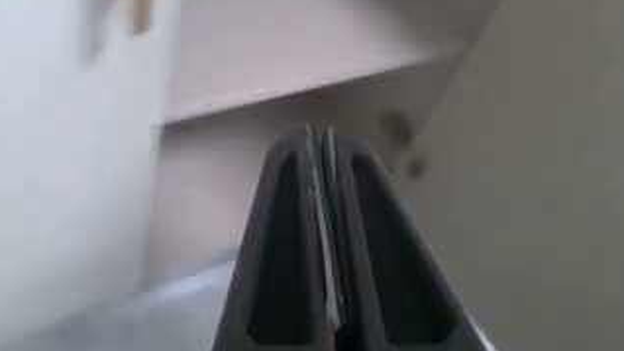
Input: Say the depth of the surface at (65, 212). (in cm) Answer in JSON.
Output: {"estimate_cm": 53.5}
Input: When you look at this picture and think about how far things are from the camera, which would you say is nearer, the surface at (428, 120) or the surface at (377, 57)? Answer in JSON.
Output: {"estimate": "surface at (377, 57)"}
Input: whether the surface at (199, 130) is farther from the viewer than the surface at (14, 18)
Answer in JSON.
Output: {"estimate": true}
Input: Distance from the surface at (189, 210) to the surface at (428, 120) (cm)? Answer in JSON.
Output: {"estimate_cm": 31.2}
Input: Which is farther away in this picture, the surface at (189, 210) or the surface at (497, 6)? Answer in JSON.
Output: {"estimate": "surface at (189, 210)"}
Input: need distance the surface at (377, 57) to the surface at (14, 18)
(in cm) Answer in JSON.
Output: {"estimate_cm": 38.0}
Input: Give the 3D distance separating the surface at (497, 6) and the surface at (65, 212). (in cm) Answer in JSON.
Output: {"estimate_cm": 46.7}
